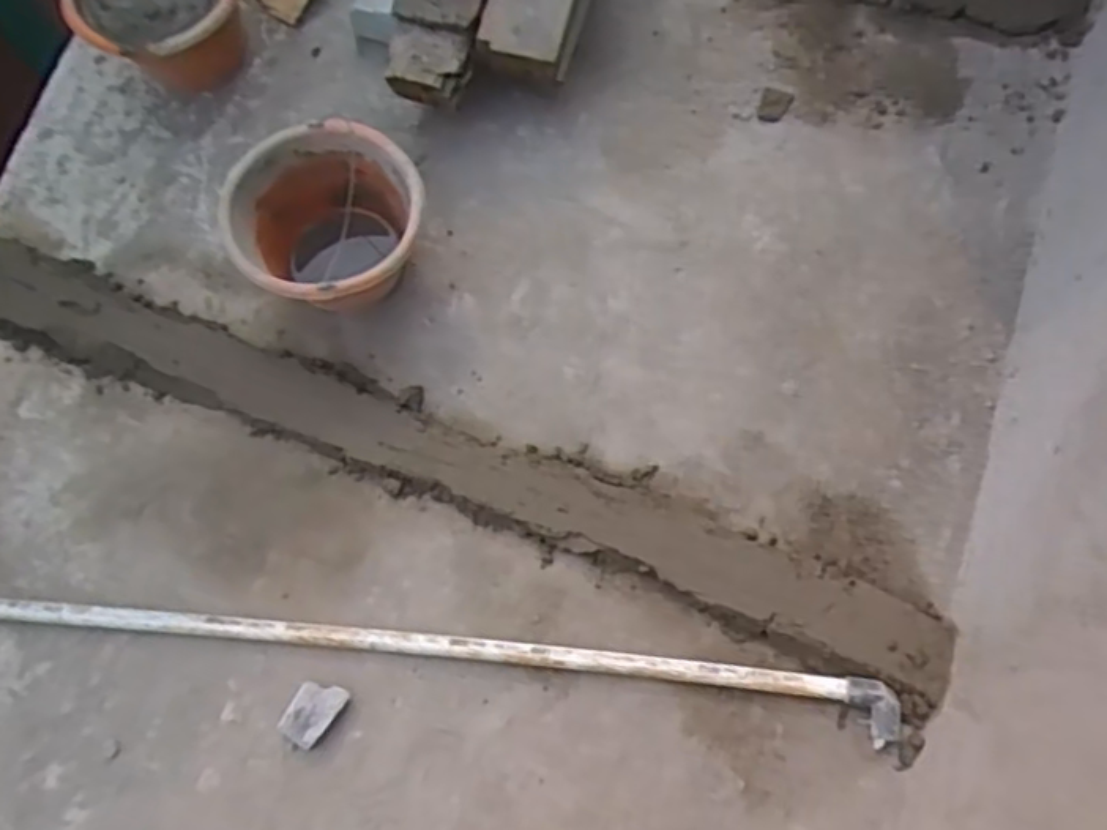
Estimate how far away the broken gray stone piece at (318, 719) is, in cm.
118.5
